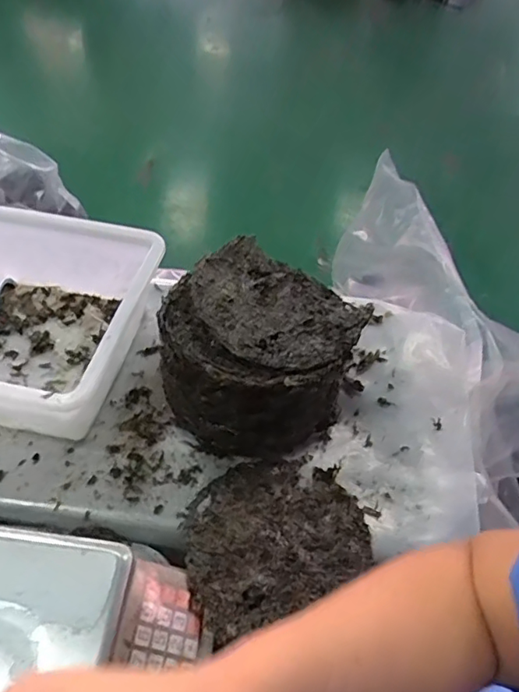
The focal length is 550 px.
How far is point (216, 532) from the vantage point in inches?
20.90

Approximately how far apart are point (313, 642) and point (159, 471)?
0.356m

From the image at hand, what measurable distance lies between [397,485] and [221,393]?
0.242 m

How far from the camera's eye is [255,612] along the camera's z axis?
50.8 cm

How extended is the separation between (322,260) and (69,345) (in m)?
1.464

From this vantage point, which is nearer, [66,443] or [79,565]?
[79,565]

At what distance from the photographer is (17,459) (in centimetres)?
60.4

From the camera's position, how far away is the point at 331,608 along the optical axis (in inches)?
12.42

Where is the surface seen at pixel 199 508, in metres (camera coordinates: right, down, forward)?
(-0.060, 0.162, 0.547)

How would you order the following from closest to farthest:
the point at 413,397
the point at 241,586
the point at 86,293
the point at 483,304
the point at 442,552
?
the point at 442,552
the point at 241,586
the point at 413,397
the point at 86,293
the point at 483,304

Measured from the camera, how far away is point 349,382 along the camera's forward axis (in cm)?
69.9

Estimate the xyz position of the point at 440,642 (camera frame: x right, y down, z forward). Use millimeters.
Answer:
(104, 170, 315)

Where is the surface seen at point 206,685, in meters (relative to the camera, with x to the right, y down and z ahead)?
(-0.023, 0.149, 0.241)

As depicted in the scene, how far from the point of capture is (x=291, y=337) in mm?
581

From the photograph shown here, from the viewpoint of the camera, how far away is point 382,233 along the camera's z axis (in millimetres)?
1243

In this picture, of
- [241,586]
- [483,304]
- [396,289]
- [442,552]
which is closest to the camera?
[442,552]

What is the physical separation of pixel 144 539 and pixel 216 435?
0.432ft

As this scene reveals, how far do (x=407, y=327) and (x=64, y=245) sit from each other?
0.476m

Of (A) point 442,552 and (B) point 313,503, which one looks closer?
(A) point 442,552

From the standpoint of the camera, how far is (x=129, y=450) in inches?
24.60

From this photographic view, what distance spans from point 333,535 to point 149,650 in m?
0.214

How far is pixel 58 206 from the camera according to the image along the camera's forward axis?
1.463 meters

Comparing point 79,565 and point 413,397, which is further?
point 413,397
